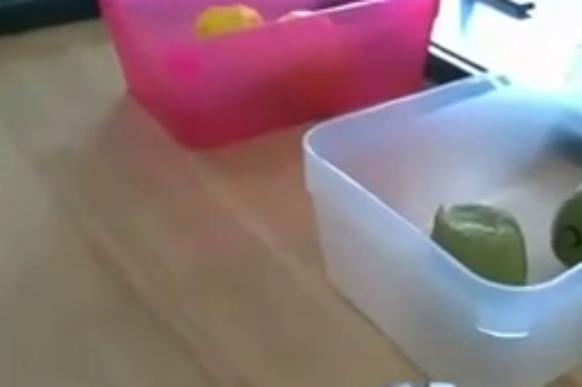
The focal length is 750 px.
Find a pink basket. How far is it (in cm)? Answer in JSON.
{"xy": [191, 67], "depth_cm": 38.4}
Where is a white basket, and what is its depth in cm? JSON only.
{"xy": [395, 264], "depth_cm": 27.0}
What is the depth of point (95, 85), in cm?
48.2
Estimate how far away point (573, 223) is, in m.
0.318
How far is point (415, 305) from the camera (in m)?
0.271
